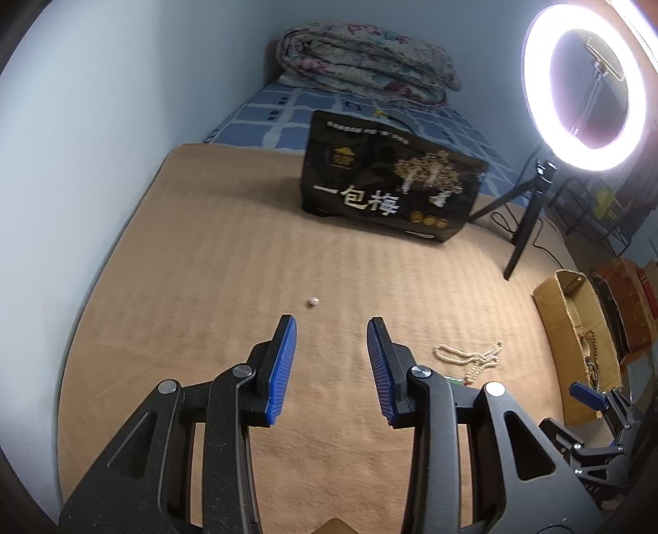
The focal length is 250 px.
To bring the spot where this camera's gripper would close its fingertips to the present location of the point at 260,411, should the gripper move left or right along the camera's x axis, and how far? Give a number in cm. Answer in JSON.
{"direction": "left", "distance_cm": 2.1}

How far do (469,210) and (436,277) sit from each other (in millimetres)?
106

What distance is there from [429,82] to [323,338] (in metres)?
1.024

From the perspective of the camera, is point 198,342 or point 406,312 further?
point 406,312

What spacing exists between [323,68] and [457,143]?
0.563 metres

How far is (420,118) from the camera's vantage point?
831mm

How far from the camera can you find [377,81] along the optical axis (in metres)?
0.800

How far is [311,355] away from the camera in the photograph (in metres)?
0.227

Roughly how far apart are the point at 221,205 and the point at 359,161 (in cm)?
19.6

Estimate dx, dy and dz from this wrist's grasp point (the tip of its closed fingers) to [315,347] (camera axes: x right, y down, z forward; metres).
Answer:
(-0.014, 0.050, 0.103)

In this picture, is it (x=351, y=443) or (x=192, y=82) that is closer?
(x=351, y=443)

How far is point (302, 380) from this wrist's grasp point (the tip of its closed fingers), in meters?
0.112

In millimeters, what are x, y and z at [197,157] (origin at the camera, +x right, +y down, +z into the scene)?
(-230, -177, 374)

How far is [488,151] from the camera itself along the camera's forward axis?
83.1 centimetres

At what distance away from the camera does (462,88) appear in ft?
3.732

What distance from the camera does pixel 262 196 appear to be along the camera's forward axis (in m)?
0.353

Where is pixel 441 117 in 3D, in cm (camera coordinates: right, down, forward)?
(51.5, -65.6, 96.0)

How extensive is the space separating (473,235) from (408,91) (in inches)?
30.23

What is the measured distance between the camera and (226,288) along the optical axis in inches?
9.99

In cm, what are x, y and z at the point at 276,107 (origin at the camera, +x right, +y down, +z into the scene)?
(-16.0, -45.3, 64.9)

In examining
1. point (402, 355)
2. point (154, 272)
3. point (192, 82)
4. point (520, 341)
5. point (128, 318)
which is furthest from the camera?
point (192, 82)

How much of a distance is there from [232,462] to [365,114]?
85.2 cm

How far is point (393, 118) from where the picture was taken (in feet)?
2.395

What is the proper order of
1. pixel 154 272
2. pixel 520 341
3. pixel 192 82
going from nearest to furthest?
pixel 154 272 → pixel 520 341 → pixel 192 82

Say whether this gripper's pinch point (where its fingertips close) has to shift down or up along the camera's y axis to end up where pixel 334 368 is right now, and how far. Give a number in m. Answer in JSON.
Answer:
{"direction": "down", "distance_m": 0.068}

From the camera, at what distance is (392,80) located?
0.795 metres

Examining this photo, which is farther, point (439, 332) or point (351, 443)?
point (439, 332)
